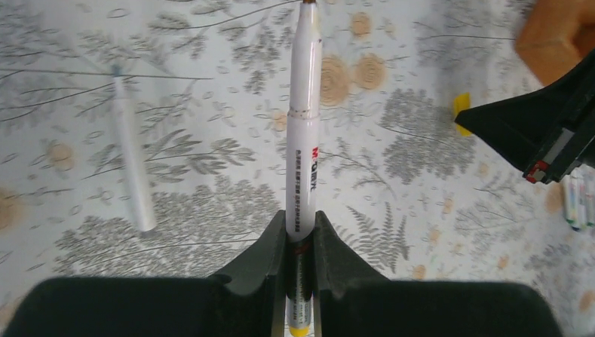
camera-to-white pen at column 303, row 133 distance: 93mm
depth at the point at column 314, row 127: 93mm
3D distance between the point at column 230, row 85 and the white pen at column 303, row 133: 158mm
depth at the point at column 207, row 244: 247mm
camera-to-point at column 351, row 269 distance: 80mm
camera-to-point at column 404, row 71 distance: 291mm
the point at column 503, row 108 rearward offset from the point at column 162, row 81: 54mm
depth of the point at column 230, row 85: 235mm
